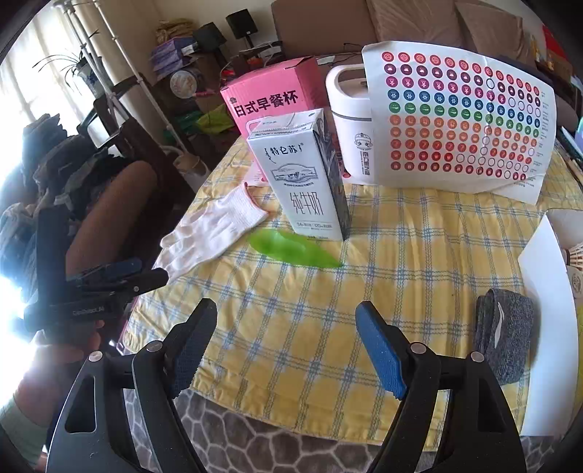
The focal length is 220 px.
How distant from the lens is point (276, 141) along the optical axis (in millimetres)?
150

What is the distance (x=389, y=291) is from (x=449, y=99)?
7.61 inches

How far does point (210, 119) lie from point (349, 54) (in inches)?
33.48

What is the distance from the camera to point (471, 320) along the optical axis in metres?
0.13

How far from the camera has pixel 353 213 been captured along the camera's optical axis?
24.4 centimetres

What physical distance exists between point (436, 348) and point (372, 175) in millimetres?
195

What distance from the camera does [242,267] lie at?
0.820 ft

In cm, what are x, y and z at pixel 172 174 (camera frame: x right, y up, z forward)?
(-45.3, 26.9, 78.3)

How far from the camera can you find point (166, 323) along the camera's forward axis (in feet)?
0.77

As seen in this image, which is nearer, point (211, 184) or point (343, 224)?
point (343, 224)

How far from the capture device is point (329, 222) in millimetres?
211

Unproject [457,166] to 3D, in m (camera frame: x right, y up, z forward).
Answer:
(0.188, 0.082, 0.183)

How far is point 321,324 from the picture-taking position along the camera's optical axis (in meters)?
0.18

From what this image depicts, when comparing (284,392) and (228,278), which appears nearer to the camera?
(284,392)

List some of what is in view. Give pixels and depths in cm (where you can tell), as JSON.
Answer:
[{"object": "grey folded sock", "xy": [505, 341]}, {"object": "coloured sticker sheet", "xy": [458, 116], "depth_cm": 14.3}, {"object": "carton", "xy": [302, 174], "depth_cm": 17.2}, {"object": "glove", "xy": [214, 229], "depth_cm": 29.7}, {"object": "leaf", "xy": [291, 249], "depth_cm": 23.8}, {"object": "white canister", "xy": [351, 123], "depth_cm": 20.0}]

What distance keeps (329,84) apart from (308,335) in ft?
0.80

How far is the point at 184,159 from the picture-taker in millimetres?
1035

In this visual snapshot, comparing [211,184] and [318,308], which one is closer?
[318,308]
